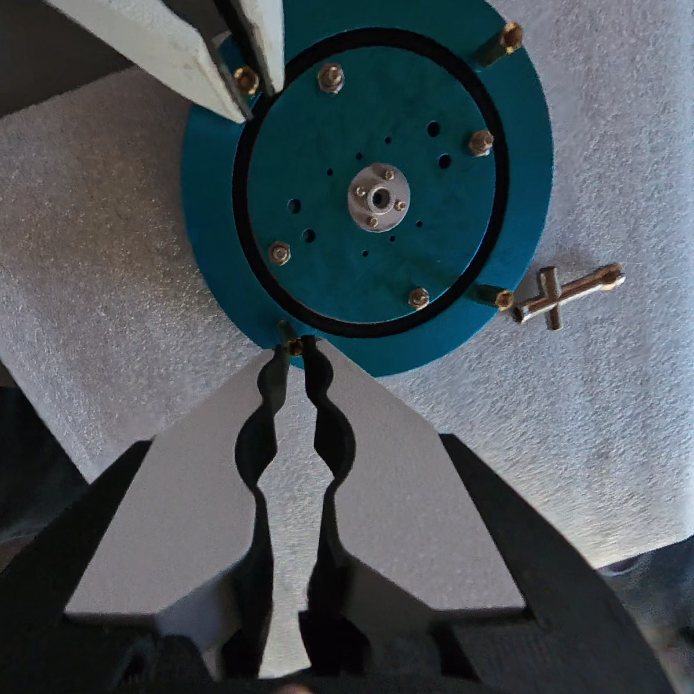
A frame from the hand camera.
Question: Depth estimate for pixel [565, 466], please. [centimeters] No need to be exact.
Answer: 24 cm

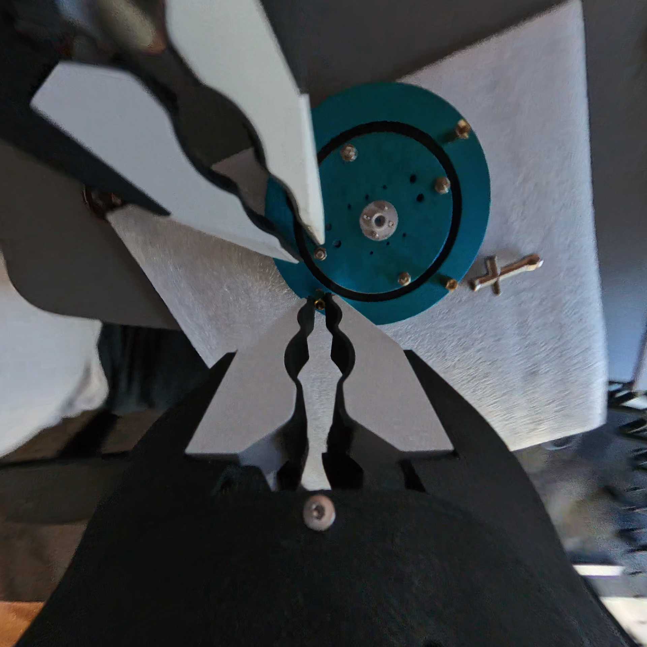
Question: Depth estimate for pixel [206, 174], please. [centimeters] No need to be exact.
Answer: 10 cm

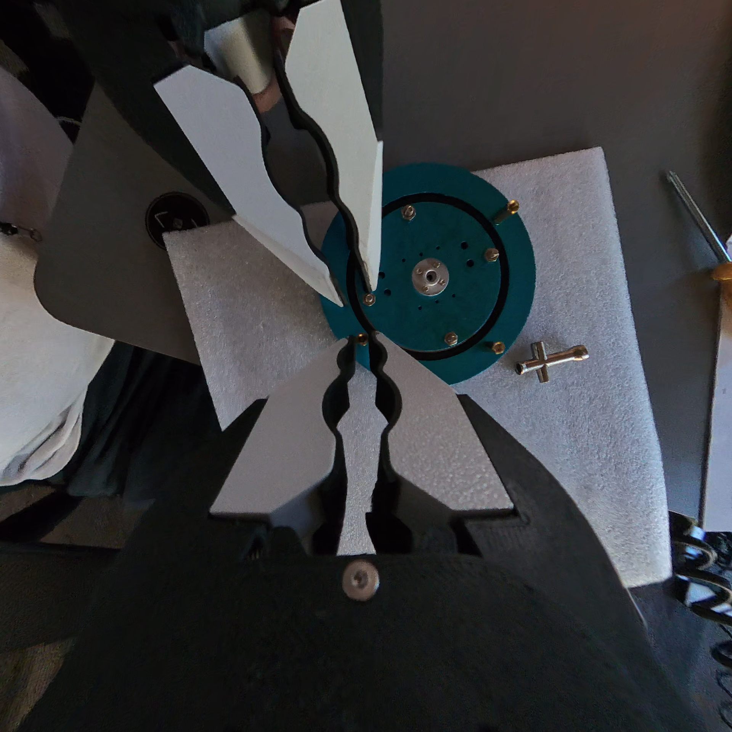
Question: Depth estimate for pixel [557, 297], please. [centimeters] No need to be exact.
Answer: 20 cm

